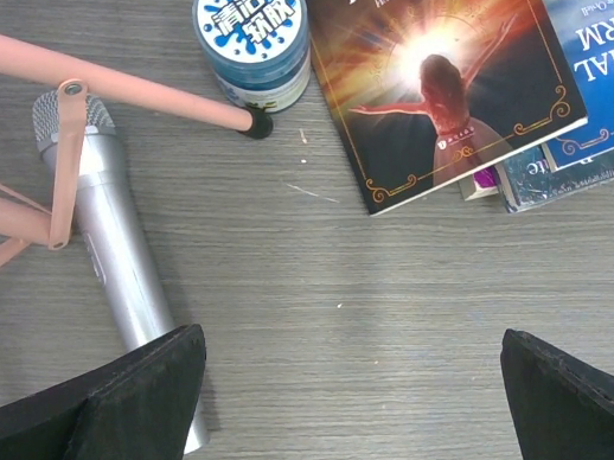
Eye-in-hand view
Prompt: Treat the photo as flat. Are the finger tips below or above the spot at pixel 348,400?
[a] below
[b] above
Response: b

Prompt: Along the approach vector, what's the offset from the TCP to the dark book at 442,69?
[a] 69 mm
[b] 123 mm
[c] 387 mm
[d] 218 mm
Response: d

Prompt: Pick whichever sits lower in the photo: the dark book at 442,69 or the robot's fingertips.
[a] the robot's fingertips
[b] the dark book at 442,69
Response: a

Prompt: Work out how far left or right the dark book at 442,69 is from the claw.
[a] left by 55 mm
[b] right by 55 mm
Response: b

